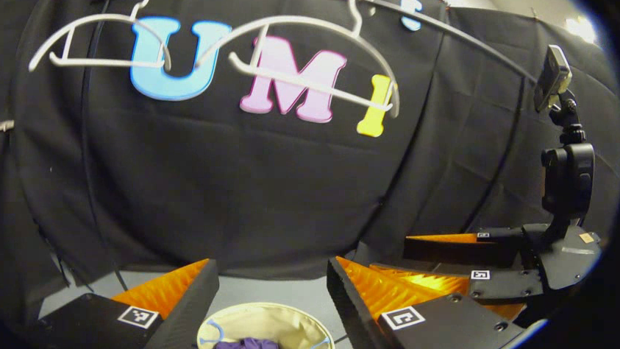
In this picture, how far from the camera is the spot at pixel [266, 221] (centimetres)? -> The camera sees the spot at pixel [266, 221] at a depth of 82.7 centimetres.
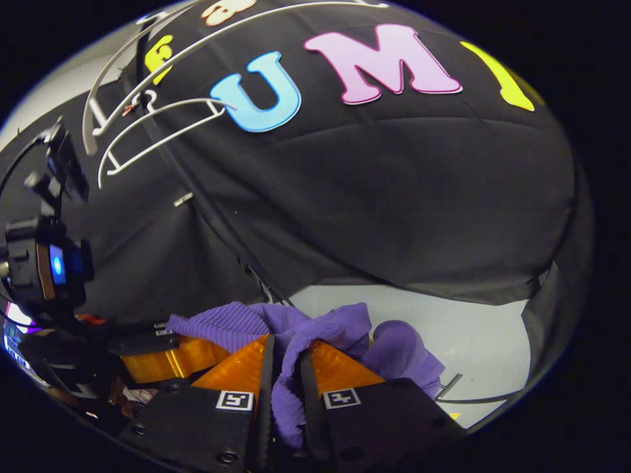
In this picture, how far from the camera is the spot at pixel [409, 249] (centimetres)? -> The camera sees the spot at pixel [409, 249] at a depth of 71.7 centimetres.
